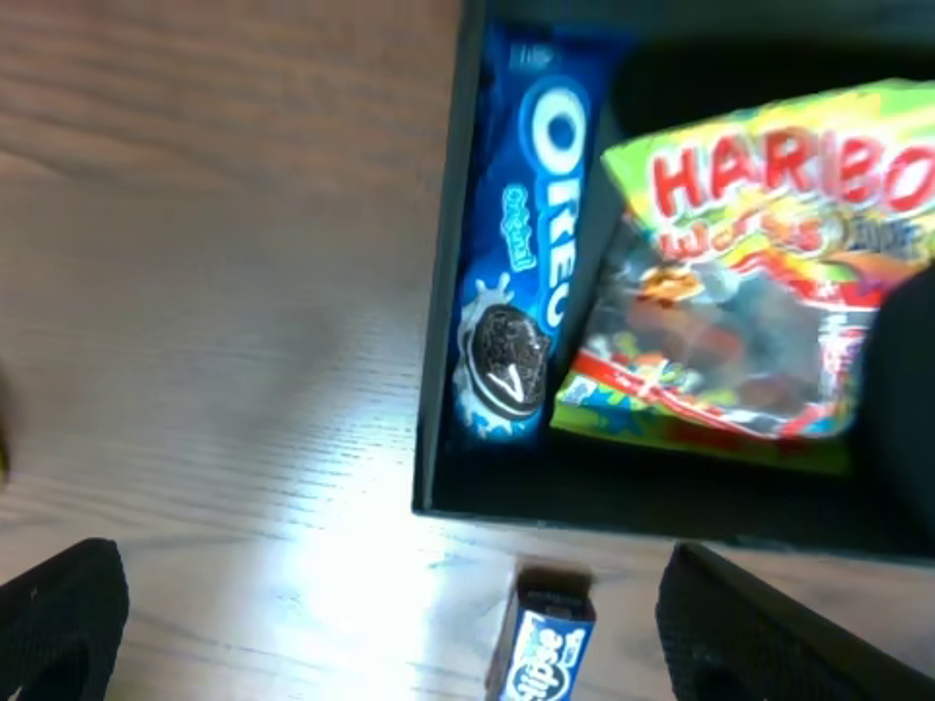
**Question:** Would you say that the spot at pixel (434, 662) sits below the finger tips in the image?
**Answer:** Yes.

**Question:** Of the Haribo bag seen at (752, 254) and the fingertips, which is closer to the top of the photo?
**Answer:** The Haribo bag seen at (752, 254).

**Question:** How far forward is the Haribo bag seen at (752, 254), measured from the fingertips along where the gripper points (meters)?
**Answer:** 0.160 meters.

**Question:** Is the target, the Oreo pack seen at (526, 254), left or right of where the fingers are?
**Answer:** Right.

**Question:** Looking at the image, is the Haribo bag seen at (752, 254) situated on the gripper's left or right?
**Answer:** Right.

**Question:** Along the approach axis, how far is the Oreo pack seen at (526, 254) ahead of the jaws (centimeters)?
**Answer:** 16.1 centimeters.

